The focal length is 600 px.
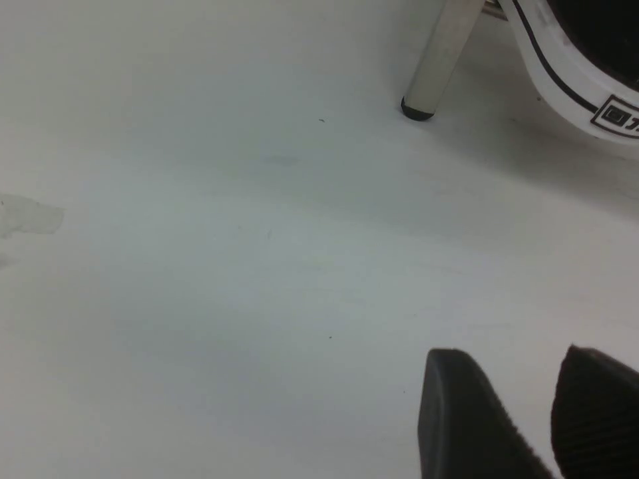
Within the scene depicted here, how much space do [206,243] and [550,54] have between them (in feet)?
0.613

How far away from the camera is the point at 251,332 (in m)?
0.248

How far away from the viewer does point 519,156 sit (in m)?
0.395

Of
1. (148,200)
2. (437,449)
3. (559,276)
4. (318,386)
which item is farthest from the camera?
(559,276)

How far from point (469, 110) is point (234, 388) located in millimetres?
273

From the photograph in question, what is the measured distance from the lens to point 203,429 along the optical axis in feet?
0.704

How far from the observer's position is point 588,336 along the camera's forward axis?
30.1cm

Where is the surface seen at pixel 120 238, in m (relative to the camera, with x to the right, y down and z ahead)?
(-0.088, 0.000, 0.262)

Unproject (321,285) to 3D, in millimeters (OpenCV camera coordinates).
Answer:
(1, 21, 275)

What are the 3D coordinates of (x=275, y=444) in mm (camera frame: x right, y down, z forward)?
(-16, 75, 218)

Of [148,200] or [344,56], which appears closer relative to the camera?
[148,200]

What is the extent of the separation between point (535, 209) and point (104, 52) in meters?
0.269

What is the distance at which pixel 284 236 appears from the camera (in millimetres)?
289

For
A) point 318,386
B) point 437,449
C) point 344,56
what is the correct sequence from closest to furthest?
point 437,449 → point 318,386 → point 344,56

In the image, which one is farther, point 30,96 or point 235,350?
point 30,96

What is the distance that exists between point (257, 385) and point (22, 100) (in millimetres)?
197

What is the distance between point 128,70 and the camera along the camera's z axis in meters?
0.346

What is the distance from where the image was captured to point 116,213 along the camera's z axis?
27.0 centimetres

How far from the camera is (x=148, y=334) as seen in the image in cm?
23.4

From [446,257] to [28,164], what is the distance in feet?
0.684

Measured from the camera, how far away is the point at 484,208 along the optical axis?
13.70 inches

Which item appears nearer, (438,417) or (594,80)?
(438,417)

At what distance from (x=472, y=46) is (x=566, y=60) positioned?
0.205 metres
